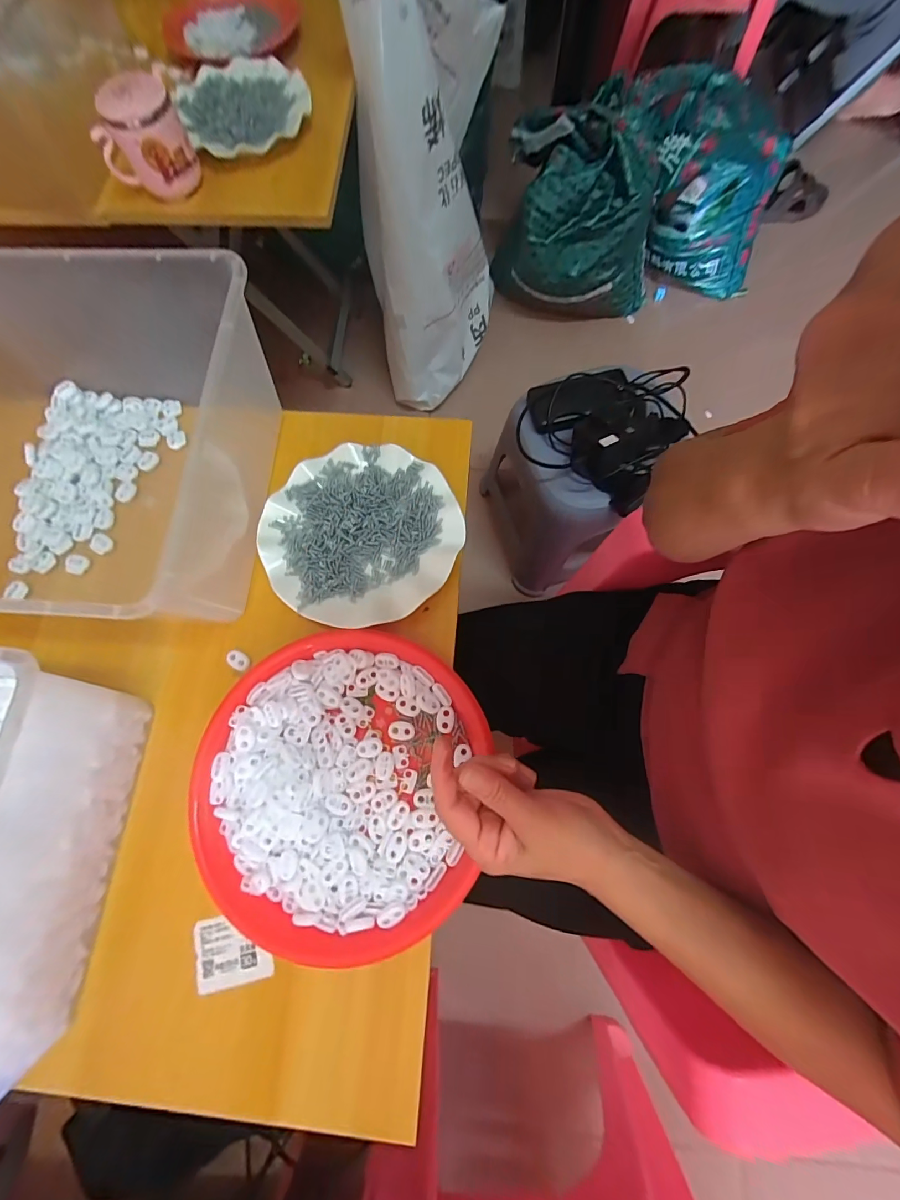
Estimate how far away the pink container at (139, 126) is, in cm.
51.7
